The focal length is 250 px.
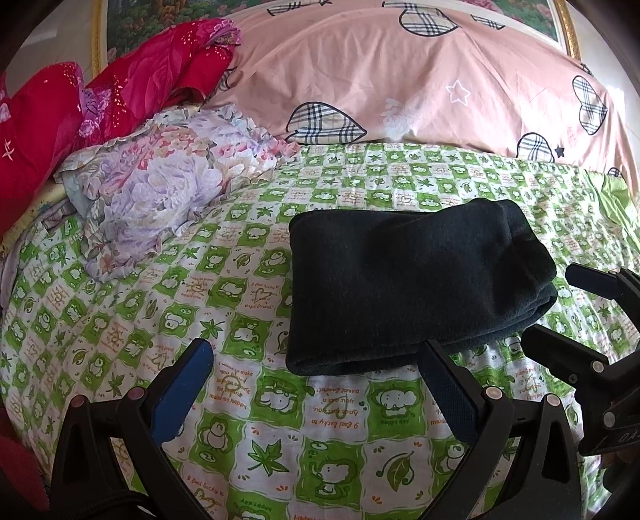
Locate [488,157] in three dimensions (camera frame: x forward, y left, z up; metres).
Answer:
(0.393, -0.371, 0.240)

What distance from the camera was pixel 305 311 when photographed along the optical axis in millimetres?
161

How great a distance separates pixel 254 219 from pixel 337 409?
0.865 ft

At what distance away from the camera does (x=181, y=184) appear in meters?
0.335

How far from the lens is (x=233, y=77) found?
399 mm

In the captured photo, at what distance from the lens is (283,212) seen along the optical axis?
0.334 m

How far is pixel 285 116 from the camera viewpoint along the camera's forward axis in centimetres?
47.1

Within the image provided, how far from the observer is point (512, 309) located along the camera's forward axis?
0.144m

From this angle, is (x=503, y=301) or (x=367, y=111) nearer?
(x=503, y=301)

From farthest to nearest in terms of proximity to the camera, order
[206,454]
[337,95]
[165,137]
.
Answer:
[337,95] > [165,137] > [206,454]

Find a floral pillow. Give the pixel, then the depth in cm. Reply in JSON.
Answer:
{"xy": [160, 188], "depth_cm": 31.0}

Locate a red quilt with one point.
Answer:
[100, 92]

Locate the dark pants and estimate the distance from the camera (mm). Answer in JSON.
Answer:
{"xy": [412, 284], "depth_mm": 167}

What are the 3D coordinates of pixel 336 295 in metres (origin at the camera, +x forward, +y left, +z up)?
(0.165, -0.014, -0.018)

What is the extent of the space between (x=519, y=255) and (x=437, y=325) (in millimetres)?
110

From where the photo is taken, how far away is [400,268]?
0.176 metres

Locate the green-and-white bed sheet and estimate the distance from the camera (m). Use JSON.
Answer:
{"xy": [256, 404], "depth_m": 0.149}

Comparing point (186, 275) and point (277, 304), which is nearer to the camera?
point (277, 304)

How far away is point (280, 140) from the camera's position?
502 mm

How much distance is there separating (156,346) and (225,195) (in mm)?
284

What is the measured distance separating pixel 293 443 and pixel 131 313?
21.9 cm
